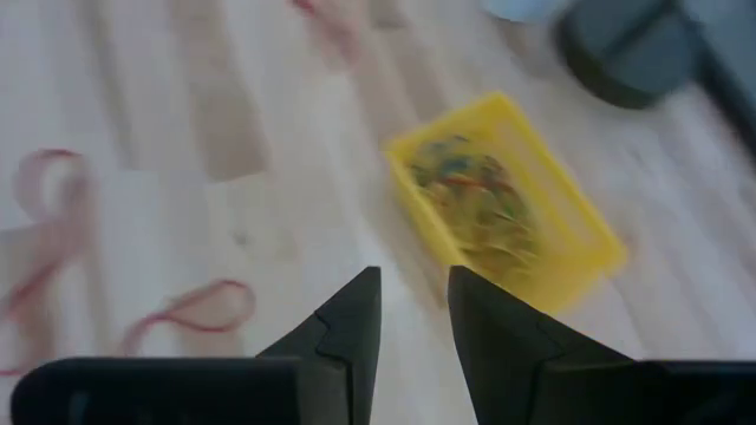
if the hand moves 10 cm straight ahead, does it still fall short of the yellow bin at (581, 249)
yes
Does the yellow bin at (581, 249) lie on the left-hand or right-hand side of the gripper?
right
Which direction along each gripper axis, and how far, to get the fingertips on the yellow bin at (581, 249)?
right: 14.3 cm, down: 7.1 cm, forward: 16.8 cm
